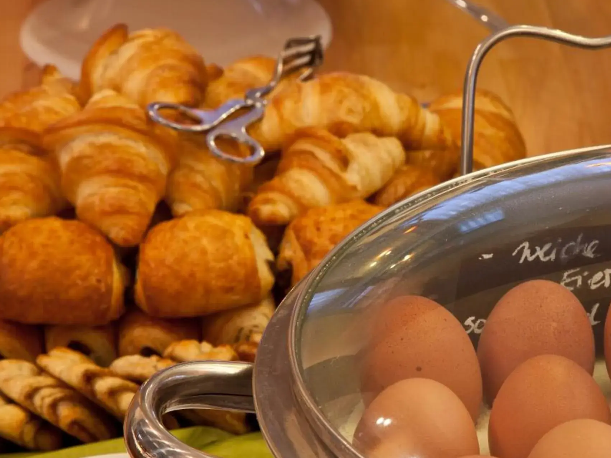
farther from camera (the spot at pixel (42, 293) vs the spot at pixel (439, 223)): spot at pixel (42, 293)
the croissant at (347, 111) depth (centimeters): 102.4
depth at the spot at pixel (117, 311) (centimeters): 93.7
the serving tongs depth (centimeters): 103.6
depth to the spot at pixel (202, 130) (centimeters): 100.7
the serving tongs at (240, 109) ↔ the croissant at (347, 111) distance (centimeters): 6.4
